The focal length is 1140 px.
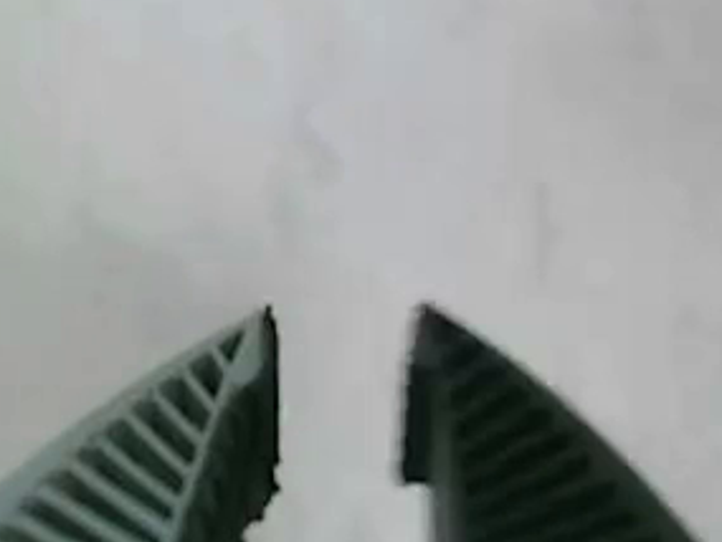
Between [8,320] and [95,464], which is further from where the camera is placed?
[8,320]

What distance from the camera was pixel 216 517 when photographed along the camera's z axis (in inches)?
4.08

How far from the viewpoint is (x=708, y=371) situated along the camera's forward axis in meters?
0.159

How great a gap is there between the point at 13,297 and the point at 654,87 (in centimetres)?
10.1

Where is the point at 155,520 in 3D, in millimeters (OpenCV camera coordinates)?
(-17, 20, 97)

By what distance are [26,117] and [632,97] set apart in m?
0.092

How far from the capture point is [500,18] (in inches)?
6.52

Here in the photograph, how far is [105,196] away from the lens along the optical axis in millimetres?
174

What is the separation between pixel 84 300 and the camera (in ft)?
0.571

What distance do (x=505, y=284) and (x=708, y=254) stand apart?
0.028m

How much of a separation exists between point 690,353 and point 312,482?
0.183 ft

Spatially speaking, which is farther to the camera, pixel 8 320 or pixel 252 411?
pixel 8 320

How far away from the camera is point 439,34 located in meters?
0.167

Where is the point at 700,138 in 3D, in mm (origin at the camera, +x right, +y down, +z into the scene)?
(48, -19, 160)

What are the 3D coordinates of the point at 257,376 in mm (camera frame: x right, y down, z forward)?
(-10, 10, 117)

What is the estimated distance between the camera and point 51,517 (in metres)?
0.096

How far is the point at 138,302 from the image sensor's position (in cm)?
17.3

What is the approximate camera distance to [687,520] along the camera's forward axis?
0.521ft

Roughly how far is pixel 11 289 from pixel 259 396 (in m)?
0.073

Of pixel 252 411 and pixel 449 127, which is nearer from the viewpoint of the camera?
pixel 252 411

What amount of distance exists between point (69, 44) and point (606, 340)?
93 mm
